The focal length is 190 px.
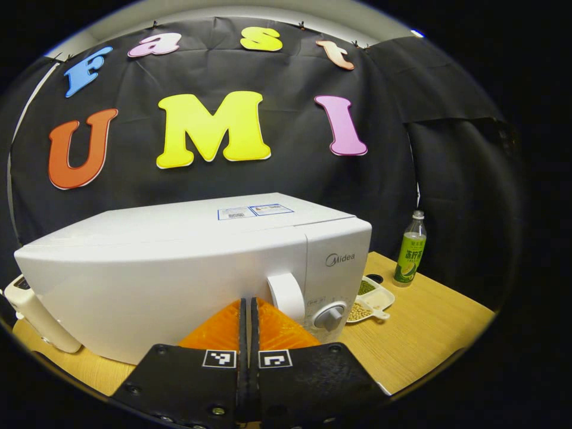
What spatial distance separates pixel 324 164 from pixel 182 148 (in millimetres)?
455

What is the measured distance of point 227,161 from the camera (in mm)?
514

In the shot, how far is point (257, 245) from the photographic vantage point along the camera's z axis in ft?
0.416

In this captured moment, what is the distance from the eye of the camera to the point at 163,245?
0.371 ft

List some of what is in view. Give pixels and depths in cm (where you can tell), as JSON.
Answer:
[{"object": "round white handle", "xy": [286, 296], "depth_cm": 12.4}, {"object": "white toaster", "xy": [34, 315]}, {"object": "grey knob", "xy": [329, 317], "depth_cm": 16.7}]

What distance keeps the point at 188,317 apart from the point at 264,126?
59.3 cm

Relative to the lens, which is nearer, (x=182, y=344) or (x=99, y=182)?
(x=182, y=344)

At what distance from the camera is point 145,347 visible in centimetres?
10.7

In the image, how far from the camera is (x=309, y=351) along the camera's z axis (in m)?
0.065

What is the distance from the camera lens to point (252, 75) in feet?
1.633

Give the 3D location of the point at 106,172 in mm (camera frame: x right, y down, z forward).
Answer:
(-499, -144, 349)

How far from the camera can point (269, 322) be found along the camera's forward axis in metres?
0.101

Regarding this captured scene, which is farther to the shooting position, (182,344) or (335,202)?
(335,202)

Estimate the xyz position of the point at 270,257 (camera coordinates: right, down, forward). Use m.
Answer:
(-0.011, 0.035, 0.131)

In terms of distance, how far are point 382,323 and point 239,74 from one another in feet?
2.897

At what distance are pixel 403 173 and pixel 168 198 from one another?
90.2cm

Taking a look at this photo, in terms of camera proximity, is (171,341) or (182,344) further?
(171,341)

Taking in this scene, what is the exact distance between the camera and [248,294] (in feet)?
0.433
